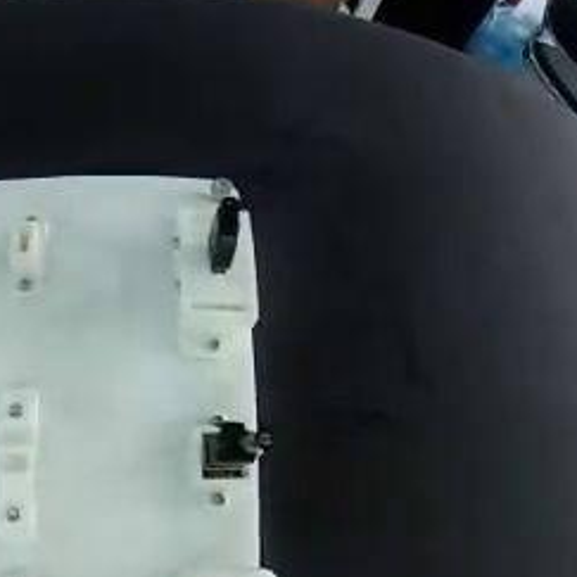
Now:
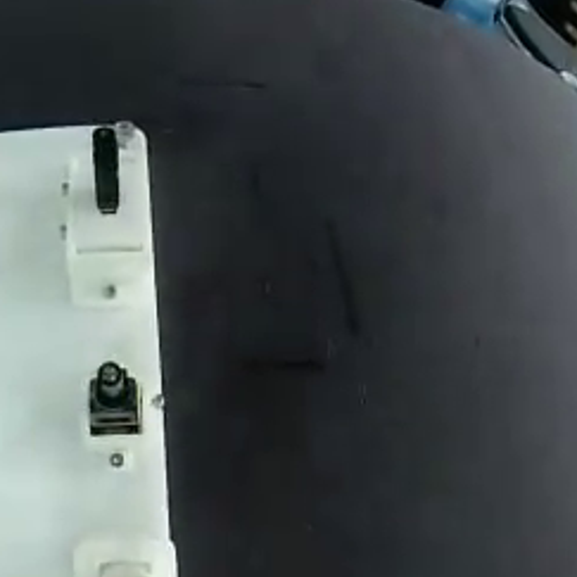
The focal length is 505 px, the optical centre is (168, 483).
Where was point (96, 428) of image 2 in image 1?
[208, 472]
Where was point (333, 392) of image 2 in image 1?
[401, 443]
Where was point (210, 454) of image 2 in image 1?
[296, 497]
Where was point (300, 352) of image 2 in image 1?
[374, 406]
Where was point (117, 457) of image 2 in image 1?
[218, 497]
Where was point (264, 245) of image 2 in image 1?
[344, 305]
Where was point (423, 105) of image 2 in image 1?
[478, 166]
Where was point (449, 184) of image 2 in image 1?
[501, 246]
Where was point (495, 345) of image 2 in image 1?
[537, 400]
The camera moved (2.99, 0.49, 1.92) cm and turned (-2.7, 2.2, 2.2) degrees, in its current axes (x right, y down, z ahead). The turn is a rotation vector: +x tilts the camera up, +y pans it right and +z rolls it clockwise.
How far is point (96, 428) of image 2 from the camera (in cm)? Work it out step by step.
Same point in image 1: (208, 472)
Lens distortion: small
Corrected for the turn = (208, 472) rotated by (2.7, -2.2, -2.2) degrees = (188, 447)
Shift in x = 188 - 96 = 92 px
Pixels from centre = 188 - 168 = 20 px
Depth = (focal length * move right - pixels from centre * move ahead) / shift = (505 * 2.99 - 20 * 1.92) / 92 = (1509.95 - 38.4) / 92 = 1471.55 / 92 = 16.0 cm
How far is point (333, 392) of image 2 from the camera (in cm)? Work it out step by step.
Same point in image 1: (401, 443)
Lens distortion: too large to triangulate
Depth ≈ 19.6 cm
